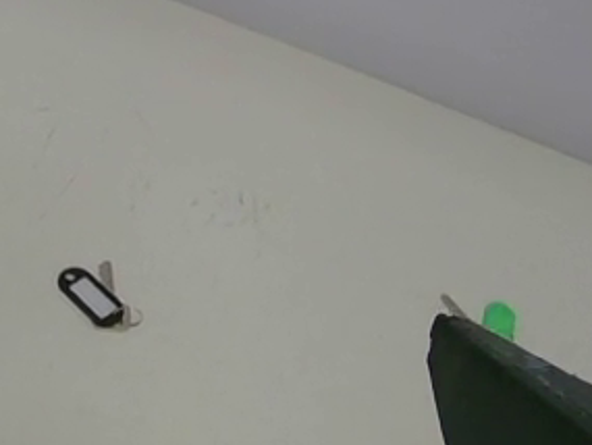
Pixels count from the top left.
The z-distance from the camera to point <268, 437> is 472 mm.
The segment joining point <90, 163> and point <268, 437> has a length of 228 mm.
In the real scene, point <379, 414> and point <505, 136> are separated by 370 mm, point to point.
